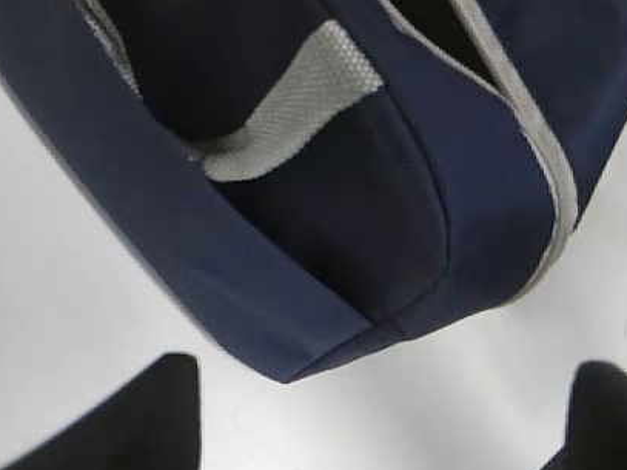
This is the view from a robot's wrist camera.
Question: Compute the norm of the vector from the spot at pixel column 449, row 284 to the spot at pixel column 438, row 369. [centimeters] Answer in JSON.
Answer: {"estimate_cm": 19.7}

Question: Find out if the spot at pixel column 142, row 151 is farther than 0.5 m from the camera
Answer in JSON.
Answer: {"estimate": false}

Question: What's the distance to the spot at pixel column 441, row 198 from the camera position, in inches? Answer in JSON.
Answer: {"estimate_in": 7.7}

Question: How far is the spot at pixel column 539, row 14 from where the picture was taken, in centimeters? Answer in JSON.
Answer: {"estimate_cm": 22.7}

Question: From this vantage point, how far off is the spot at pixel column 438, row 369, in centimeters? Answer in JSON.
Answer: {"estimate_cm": 40.0}

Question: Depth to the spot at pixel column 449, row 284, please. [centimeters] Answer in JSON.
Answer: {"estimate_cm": 21.4}

